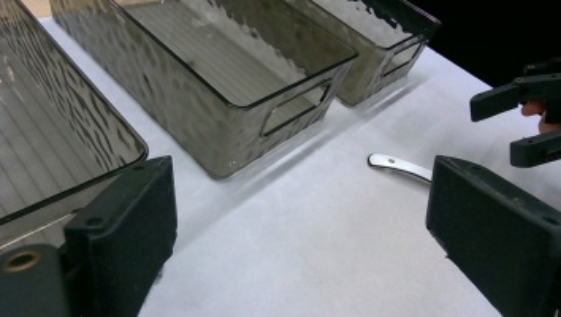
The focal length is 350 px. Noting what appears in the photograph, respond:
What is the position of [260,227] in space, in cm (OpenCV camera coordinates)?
(-1.4, 4.9, 24.9)

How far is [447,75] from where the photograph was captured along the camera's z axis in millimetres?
506

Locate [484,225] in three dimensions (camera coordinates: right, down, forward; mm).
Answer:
(46, 15, 78)

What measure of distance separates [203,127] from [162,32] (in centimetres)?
18.7

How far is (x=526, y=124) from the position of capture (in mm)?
470

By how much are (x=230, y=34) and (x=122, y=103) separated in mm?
162

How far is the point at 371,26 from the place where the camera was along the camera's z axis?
1.555 feet

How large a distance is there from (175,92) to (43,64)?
0.092 meters

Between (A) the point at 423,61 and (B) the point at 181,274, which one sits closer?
(B) the point at 181,274

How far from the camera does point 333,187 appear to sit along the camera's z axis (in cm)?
29.4

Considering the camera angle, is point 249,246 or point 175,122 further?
point 175,122

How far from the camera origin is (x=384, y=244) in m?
0.270

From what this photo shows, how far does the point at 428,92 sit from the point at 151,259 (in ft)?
1.476

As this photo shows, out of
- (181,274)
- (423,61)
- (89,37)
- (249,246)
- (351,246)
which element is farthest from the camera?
(423,61)

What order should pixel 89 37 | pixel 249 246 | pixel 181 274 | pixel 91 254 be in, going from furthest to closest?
1. pixel 89 37
2. pixel 249 246
3. pixel 181 274
4. pixel 91 254

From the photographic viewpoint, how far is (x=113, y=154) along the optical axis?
20.5cm

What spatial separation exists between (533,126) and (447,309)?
0.350m

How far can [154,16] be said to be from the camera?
1.251ft

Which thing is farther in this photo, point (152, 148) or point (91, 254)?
point (152, 148)

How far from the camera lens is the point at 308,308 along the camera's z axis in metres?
0.221

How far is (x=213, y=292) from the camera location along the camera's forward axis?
8.25 inches

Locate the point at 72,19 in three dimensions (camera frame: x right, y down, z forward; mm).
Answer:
(-190, -126, 305)

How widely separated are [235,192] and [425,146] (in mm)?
223
